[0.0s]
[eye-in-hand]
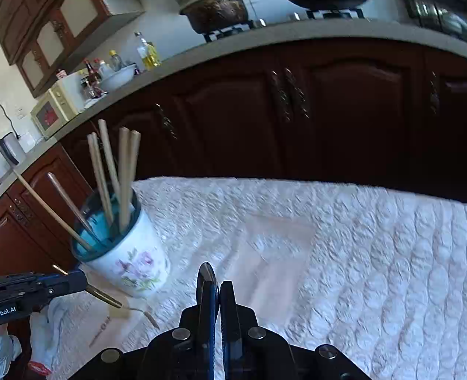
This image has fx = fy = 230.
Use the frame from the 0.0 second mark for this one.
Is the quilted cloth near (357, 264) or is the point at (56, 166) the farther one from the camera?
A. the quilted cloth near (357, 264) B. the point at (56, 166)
B
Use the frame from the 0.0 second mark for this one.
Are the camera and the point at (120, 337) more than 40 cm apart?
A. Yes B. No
B
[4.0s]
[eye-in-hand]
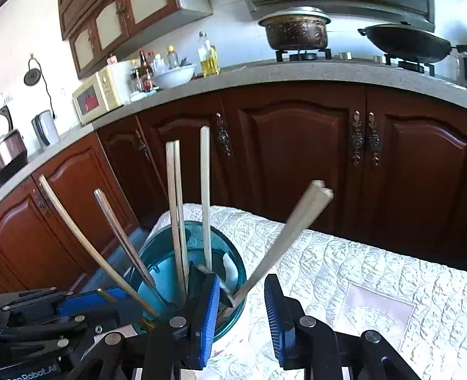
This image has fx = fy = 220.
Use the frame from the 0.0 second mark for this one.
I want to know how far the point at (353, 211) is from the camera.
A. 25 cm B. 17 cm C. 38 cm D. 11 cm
A
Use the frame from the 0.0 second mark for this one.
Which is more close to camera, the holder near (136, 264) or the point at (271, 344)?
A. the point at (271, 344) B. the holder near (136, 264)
A
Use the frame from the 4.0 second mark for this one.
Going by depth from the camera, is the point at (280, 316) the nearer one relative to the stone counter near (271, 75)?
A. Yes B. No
A
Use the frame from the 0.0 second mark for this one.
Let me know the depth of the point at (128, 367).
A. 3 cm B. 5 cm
B
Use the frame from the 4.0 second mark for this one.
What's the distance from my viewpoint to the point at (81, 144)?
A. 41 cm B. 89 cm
B
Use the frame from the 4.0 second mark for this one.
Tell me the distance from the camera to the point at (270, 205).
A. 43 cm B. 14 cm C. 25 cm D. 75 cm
D
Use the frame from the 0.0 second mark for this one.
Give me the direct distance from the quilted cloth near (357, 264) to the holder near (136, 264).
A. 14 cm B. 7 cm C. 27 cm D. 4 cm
C
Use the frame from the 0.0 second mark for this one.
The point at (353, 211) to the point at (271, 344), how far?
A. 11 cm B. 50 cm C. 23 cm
C
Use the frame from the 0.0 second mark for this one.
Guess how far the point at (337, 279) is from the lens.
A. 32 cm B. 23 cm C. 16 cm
B
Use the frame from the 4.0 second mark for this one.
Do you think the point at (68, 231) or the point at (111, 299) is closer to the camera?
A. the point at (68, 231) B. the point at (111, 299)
B
